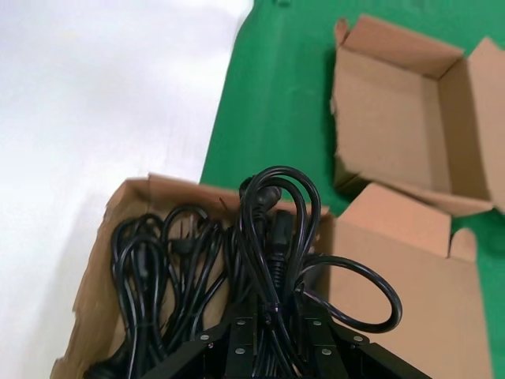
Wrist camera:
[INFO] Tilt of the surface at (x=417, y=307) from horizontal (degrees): 12
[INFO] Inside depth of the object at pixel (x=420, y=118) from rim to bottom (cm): 5
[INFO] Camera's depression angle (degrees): 66
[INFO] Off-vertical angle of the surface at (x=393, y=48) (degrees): 8
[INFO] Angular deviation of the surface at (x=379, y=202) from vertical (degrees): 62
